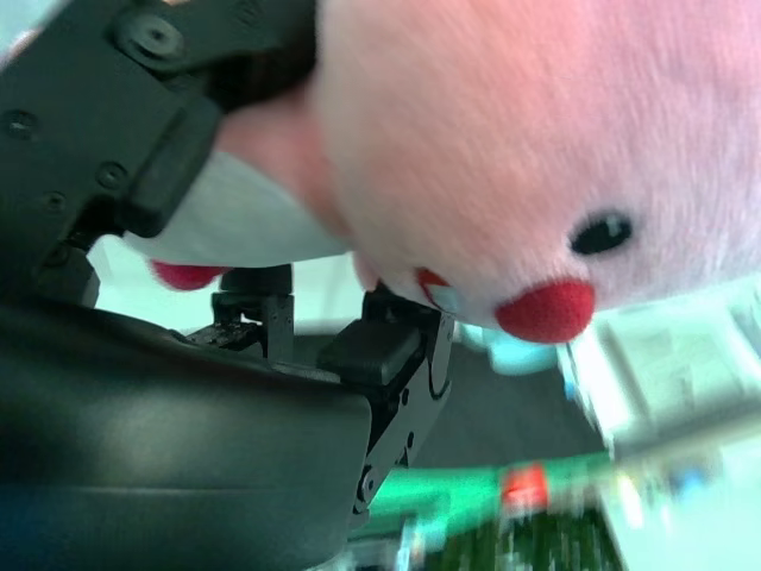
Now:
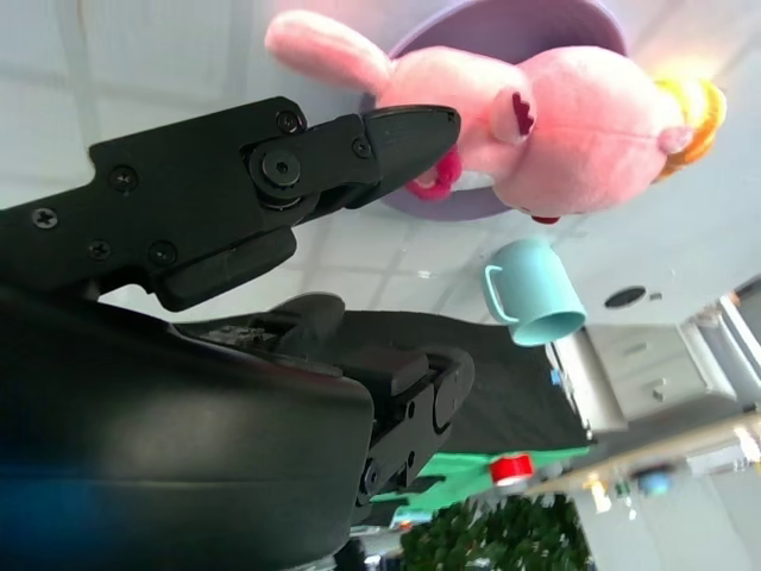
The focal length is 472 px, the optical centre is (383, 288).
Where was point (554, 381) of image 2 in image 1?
[568, 396]
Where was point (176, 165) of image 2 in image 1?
on the gripper
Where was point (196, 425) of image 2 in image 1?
on the gripper
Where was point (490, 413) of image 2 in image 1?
[496, 433]
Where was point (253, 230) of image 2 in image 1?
on the gripper
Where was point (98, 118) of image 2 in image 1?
out of view
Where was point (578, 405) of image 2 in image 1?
[598, 418]
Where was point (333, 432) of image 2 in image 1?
on the gripper
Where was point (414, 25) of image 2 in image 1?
out of view
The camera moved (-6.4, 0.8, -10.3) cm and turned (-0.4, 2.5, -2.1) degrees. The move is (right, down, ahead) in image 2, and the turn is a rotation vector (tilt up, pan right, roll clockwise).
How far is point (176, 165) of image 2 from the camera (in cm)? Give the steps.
Match in image 1: it moves with the camera, so can't triangulate
Depth ≈ 7.4 cm
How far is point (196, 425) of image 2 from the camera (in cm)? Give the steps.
Match in image 1: it moves with the camera, so can't triangulate
Depth ≈ 6.2 cm
